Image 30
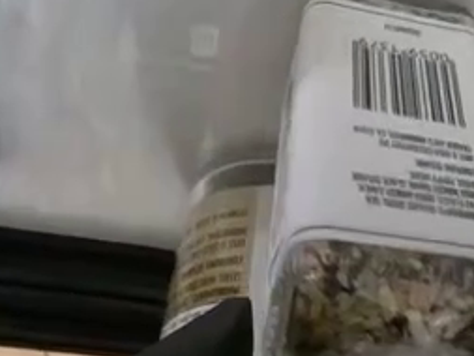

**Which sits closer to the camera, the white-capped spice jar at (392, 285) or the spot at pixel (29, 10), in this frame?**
the white-capped spice jar at (392, 285)

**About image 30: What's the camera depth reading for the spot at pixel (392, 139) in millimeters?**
approximately 106 millimetres

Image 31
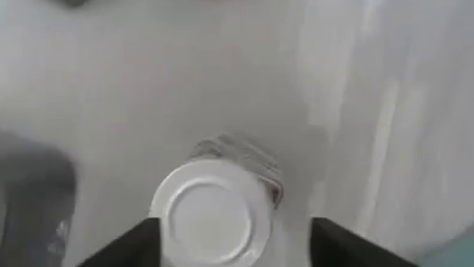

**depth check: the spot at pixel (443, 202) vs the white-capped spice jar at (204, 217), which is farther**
the spot at pixel (443, 202)

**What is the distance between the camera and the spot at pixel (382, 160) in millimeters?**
approximately 239 millimetres

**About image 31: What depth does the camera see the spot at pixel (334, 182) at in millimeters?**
approximately 243 millimetres

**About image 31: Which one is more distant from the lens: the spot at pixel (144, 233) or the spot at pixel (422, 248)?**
the spot at pixel (422, 248)

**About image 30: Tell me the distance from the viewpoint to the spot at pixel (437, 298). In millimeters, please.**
approximately 86 millimetres

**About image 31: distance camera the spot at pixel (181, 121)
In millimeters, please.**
approximately 249 millimetres

